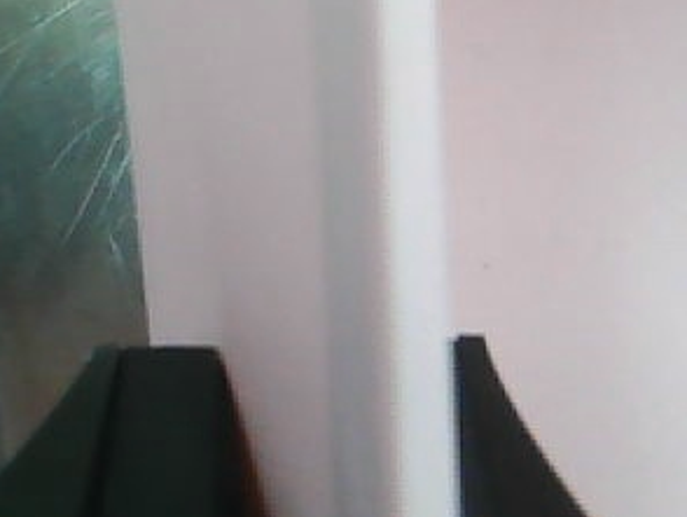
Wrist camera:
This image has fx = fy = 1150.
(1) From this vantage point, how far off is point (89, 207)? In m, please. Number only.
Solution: 0.299
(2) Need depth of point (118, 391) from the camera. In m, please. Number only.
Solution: 0.101
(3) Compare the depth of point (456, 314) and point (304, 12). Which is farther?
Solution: point (456, 314)
